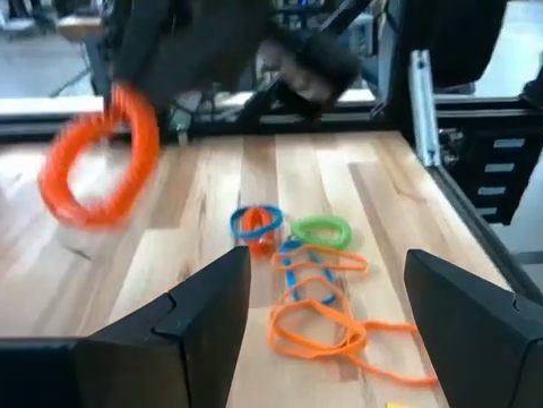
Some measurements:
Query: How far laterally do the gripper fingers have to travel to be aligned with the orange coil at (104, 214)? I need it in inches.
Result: left: 3.2
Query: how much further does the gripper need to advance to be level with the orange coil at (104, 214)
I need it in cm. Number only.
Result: 3.0
